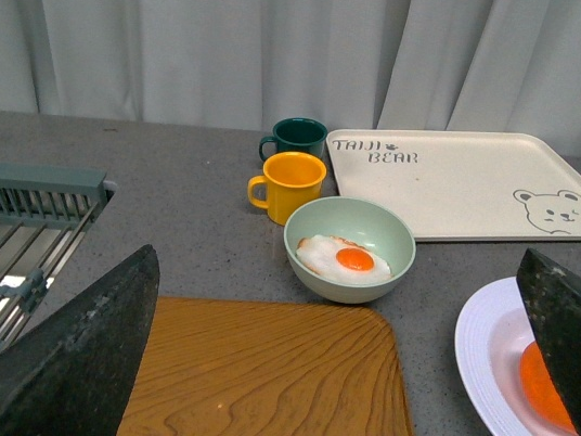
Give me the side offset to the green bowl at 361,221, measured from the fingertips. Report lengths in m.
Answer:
right by 0.069
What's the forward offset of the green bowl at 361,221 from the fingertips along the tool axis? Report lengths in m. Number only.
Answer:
0.336
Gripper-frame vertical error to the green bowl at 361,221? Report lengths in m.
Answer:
down by 0.226
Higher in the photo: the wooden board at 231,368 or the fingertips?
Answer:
The fingertips
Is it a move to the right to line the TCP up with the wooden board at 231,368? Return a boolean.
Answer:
False
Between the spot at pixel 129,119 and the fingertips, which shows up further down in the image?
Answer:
The fingertips
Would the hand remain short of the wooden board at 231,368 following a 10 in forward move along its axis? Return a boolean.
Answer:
False
